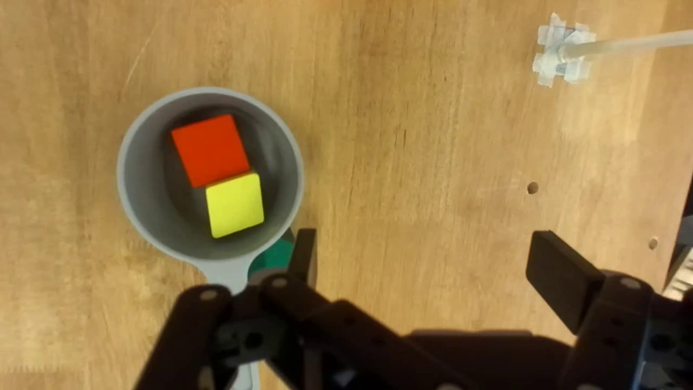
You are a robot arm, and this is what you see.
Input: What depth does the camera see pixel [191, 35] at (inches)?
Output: approximately 9.1 in
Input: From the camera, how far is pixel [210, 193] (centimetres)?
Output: approximately 20.9 cm
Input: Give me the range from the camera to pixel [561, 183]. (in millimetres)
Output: approximately 308 mm
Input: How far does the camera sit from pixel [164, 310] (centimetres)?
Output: approximately 25.7 cm
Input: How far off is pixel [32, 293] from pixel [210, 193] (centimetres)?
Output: approximately 13.3 cm
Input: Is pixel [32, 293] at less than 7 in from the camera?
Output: nope
